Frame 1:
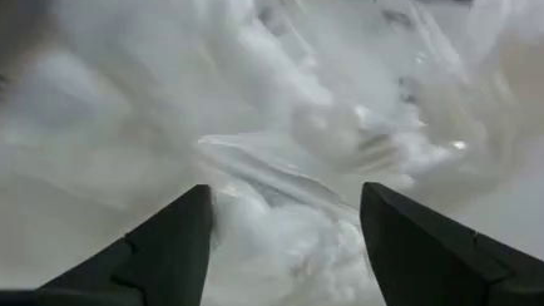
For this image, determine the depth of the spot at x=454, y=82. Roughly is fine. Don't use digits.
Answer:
Thirteen centimetres.
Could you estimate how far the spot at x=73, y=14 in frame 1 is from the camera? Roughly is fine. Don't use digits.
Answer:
Ten centimetres.
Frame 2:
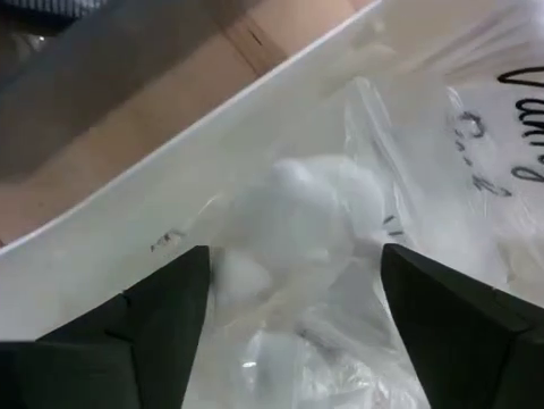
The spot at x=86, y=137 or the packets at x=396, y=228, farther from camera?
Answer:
The spot at x=86, y=137.
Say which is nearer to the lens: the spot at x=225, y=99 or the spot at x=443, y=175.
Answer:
The spot at x=443, y=175.
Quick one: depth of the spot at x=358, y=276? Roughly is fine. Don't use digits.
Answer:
Twelve centimetres.
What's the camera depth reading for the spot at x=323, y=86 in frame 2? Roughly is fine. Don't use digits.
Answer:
Thirteen centimetres.
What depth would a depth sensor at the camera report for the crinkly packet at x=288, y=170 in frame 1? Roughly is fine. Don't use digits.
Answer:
Thirteen centimetres.
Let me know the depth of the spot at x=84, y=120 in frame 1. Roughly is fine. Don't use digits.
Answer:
Fifteen centimetres.
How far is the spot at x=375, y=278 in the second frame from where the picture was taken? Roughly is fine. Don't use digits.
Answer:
Twelve centimetres.
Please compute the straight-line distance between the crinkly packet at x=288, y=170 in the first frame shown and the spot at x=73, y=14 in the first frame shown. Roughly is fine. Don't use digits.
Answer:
Seven centimetres.
